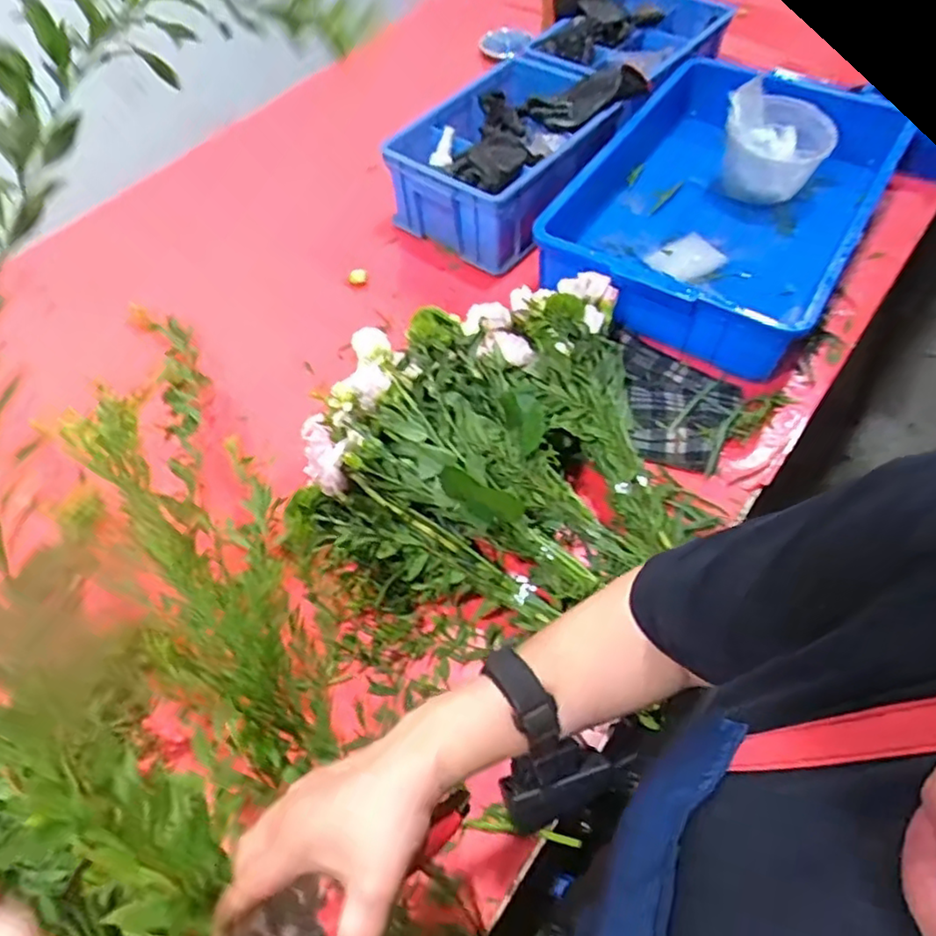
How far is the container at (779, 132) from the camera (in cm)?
113.1
